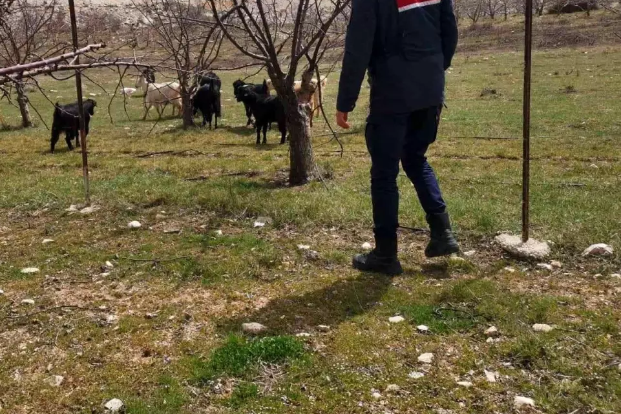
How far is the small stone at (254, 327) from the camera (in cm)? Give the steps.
Edge pixels: (241, 328), (267, 328)
Real size ≈ 15.5 cm
Apparent size = 267 - 241 = 26 px
Focal length ≈ 570 px
Depth = focal length * real size / apparent size = 570 * 15.5 / 26 = 339.8 cm
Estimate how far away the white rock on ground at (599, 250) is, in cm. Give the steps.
Edge pixels: (582, 252), (613, 252)
Real size ≈ 23.4 cm
Apparent size = 613 - 582 = 31 px
Depth = focal length * real size / apparent size = 570 * 23.4 / 31 = 430.3 cm
